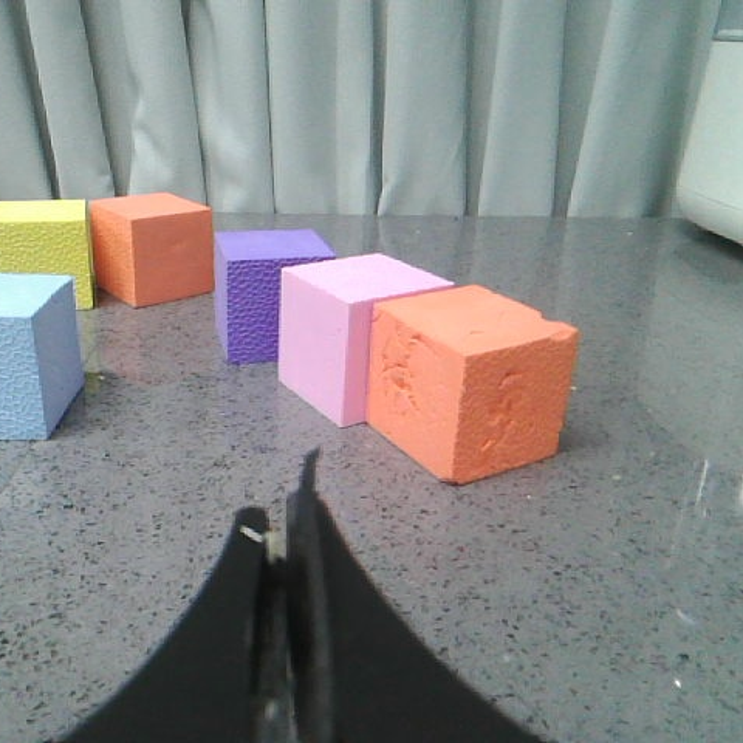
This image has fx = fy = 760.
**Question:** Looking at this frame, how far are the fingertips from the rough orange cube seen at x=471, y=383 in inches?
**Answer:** 7.5in from the fingertips.

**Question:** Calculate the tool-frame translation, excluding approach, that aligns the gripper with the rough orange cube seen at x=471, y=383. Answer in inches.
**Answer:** It's 2.9in to the right and 1.6in down.

